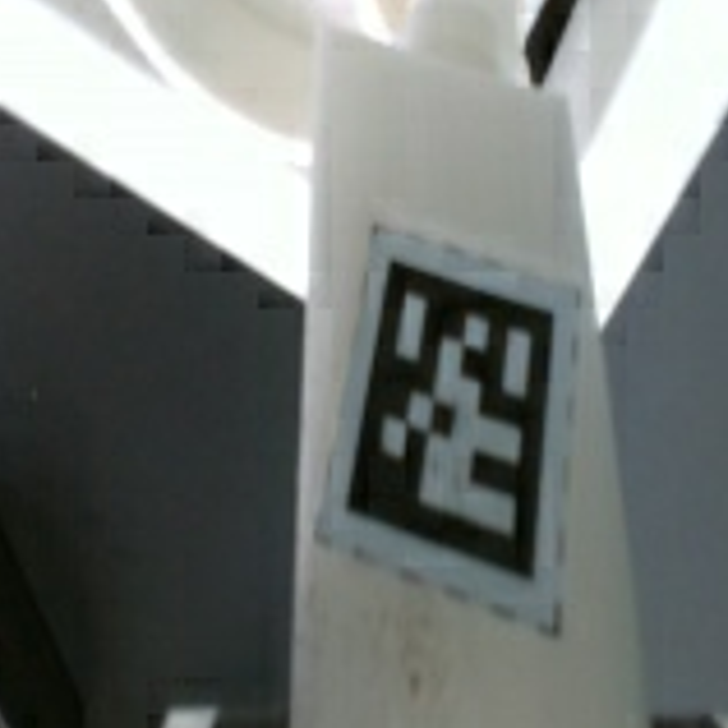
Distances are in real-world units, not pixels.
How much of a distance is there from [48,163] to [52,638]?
16.9cm

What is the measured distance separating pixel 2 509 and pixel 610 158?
248 mm

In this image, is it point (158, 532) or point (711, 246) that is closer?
point (711, 246)

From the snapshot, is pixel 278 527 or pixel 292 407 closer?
pixel 292 407

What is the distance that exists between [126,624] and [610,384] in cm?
21.4

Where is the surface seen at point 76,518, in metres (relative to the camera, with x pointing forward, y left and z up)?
(0.290, 0.111, -0.034)

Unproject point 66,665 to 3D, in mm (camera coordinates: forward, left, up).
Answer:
(347, 137, -78)

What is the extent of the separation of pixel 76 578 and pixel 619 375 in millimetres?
223

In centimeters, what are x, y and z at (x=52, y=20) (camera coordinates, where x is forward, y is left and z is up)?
(15.1, 6.2, 3.9)

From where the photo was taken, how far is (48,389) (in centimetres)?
25.6

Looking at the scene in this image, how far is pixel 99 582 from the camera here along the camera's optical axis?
1.016 feet

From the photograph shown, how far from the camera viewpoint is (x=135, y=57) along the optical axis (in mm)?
155

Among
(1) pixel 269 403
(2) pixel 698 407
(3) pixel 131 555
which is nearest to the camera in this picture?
(2) pixel 698 407

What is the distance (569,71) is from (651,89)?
0.090 feet

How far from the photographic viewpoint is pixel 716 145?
177mm

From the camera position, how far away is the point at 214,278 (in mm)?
222

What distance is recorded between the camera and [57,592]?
0.317 meters

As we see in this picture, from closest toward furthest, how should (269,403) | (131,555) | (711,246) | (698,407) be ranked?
(711,246) → (698,407) → (269,403) → (131,555)

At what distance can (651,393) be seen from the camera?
0.218 meters

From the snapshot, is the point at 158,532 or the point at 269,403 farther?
the point at 158,532

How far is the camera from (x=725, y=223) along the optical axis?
187 millimetres

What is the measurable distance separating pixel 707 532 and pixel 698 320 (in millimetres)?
62

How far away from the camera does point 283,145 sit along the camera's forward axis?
0.524 ft
